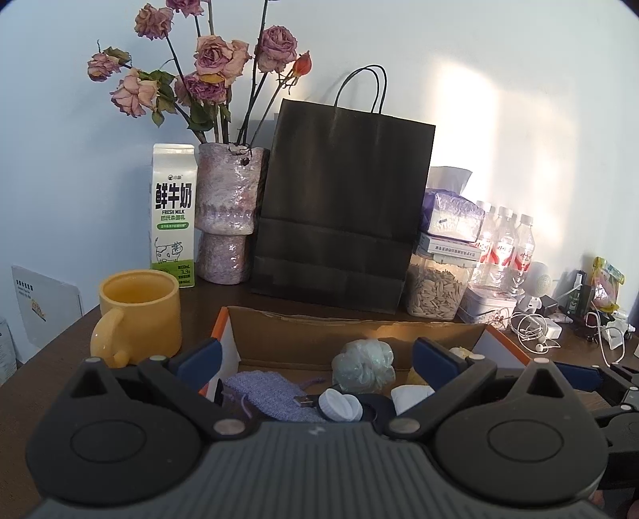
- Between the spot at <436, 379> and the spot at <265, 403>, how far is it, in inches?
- approx. 5.6 in
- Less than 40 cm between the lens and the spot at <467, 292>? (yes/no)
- no
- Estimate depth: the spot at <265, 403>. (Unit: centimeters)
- approx. 20.4 cm
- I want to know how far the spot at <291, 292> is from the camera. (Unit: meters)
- approx. 0.504 m
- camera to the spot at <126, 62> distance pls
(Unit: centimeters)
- approx. 34.5 cm
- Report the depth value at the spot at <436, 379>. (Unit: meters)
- approx. 0.108 m
